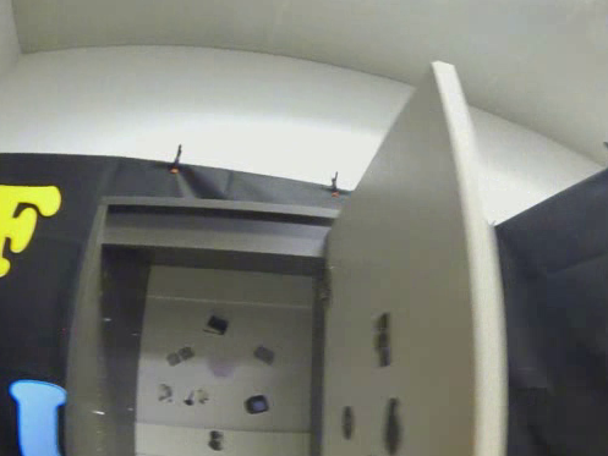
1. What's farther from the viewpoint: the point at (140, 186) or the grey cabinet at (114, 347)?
The point at (140, 186).
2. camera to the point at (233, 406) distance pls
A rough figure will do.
Around 694 mm.
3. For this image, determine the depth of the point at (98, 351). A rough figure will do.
Around 494 mm.
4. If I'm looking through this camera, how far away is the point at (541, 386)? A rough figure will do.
Around 951 mm.
